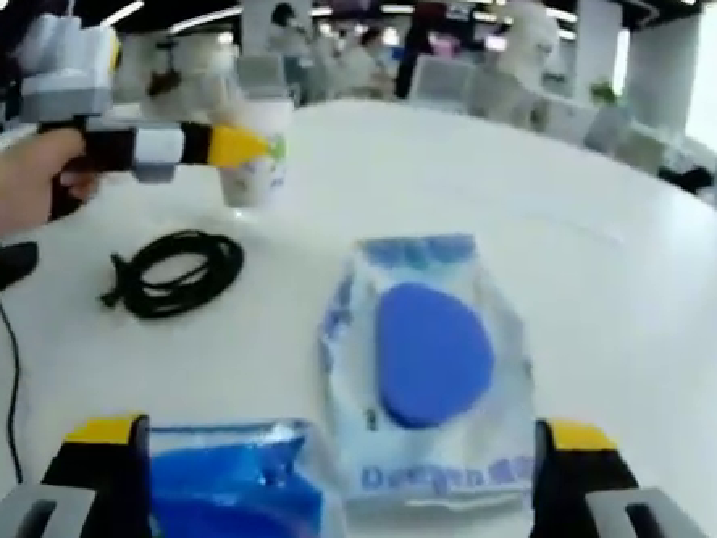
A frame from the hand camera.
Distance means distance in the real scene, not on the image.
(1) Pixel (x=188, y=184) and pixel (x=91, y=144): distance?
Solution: Roughly 0.294 meters
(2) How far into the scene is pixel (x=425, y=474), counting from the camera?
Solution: Roughly 0.130 meters
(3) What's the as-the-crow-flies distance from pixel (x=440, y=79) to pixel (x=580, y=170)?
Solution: Roughly 1.746 meters
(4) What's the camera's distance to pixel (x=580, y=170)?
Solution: Roughly 0.583 meters
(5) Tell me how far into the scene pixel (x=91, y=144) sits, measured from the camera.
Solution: Roughly 0.152 meters
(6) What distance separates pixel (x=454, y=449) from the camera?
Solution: Roughly 0.148 meters
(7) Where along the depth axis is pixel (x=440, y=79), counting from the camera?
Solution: Roughly 1.979 meters
